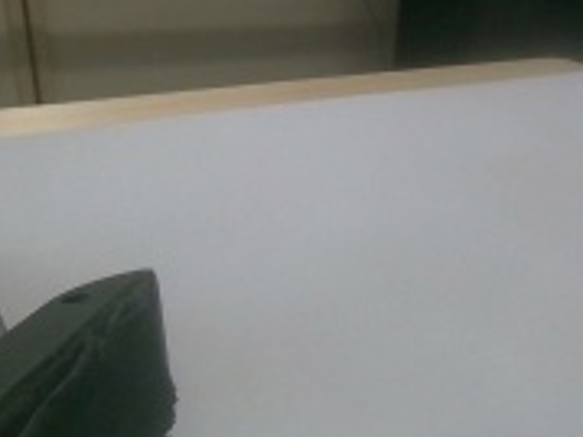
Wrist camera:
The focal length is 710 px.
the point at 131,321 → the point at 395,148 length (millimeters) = 381
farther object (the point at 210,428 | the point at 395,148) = point at 395,148
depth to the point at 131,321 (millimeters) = 86
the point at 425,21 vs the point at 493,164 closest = point at 493,164
